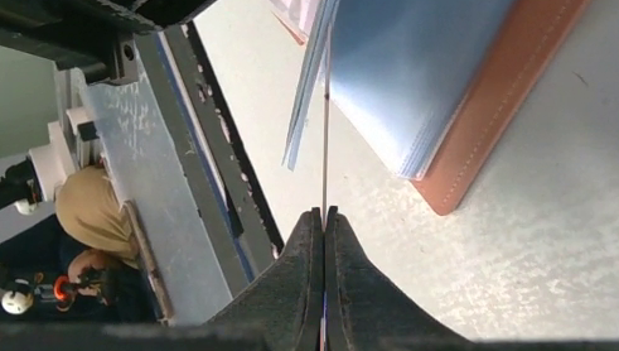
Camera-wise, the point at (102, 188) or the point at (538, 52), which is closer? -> the point at (538, 52)
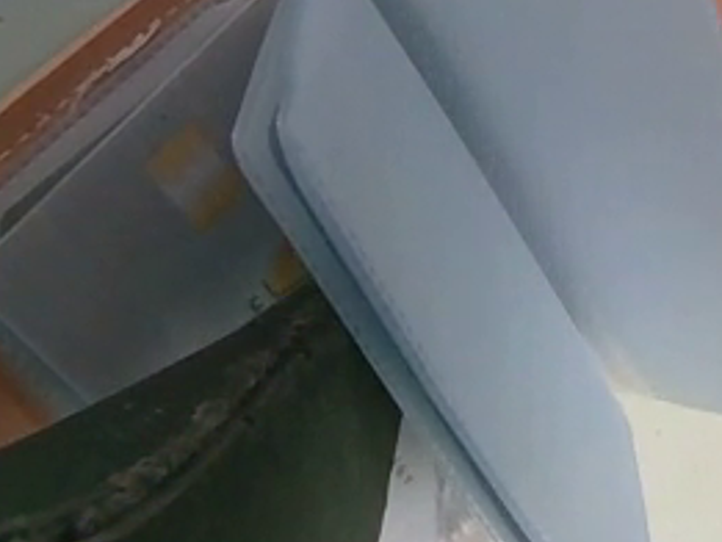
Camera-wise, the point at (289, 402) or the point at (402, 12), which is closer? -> the point at (289, 402)
